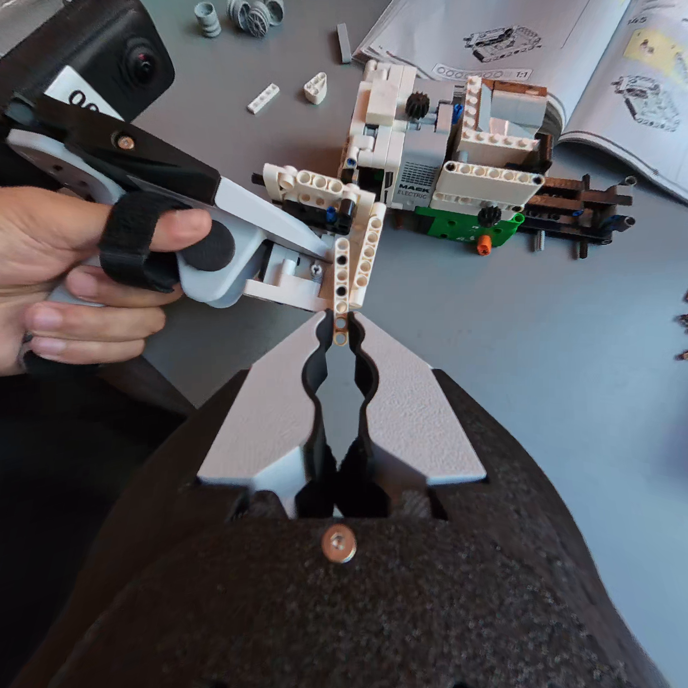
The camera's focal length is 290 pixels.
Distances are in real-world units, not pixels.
[INFO] dist the point at column 20, row 420 to the point at column 72, row 2: 22.2 centimetres.
[INFO] greater camera distance (the point at column 441, row 105, the point at column 549, row 663): The point at column 441, row 105.
[INFO] the point at column 72, row 2 distance from lens: 14.3 centimetres.
[INFO] the point at column 20, row 420 z distance from camera: 16.9 centimetres.
